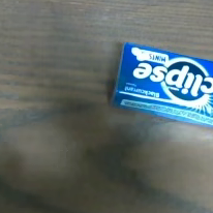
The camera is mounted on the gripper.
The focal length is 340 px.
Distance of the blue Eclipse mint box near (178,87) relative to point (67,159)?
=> 0.078 m or so.
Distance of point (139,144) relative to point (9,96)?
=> 0.086 m or so.
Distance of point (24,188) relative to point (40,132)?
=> 0.034 m or so.
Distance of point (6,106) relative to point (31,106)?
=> 0.015 m or so.
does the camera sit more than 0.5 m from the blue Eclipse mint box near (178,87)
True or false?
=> False
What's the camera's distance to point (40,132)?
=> About 0.202 m.
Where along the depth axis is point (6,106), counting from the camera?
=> About 0.205 m.
